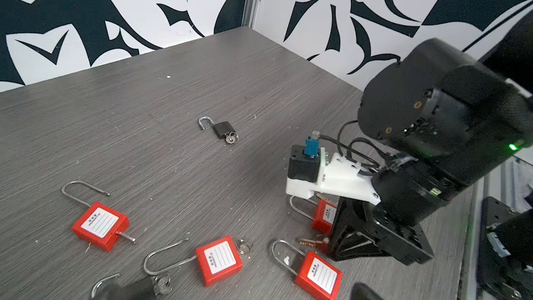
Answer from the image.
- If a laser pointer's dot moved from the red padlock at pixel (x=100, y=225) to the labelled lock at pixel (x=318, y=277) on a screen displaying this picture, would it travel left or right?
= right
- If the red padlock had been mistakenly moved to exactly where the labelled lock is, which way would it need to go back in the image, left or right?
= left
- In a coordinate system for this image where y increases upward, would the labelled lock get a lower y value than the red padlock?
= yes
